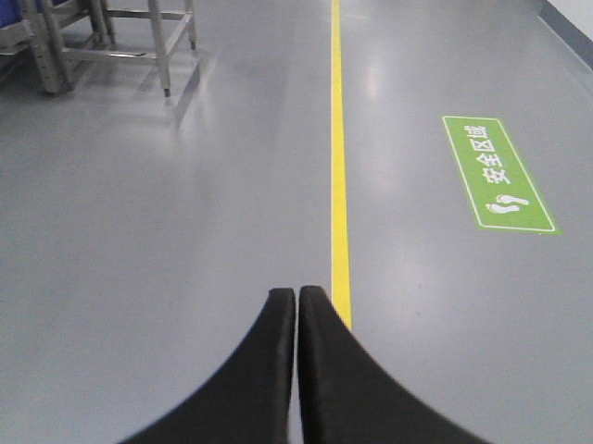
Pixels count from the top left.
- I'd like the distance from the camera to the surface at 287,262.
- 146.5 cm
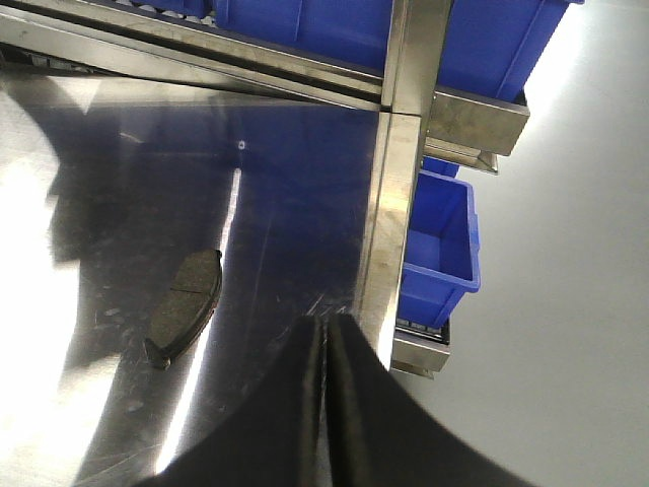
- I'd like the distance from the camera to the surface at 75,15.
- 70.5 cm
